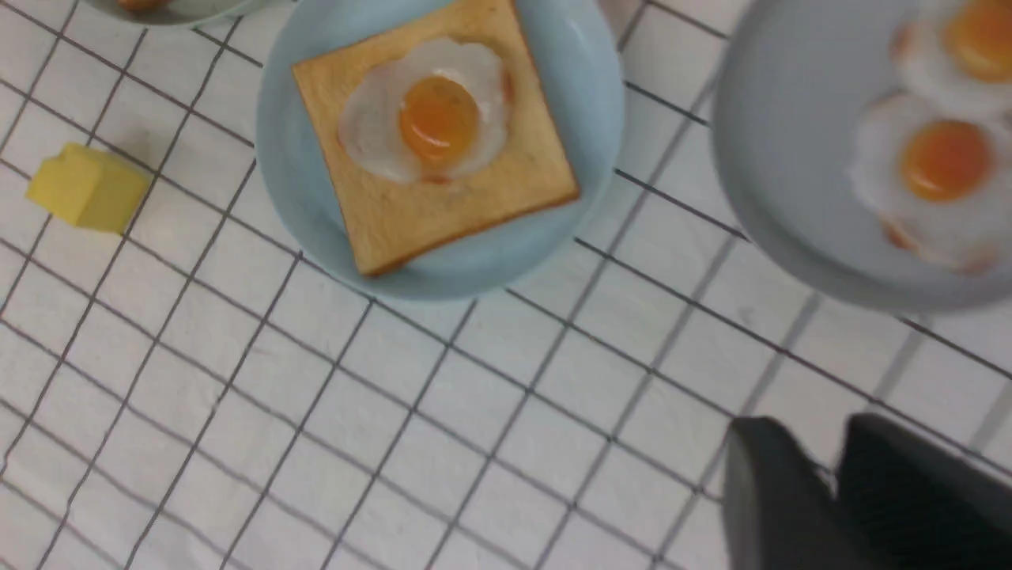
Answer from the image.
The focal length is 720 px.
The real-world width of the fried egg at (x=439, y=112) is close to 3 inches.
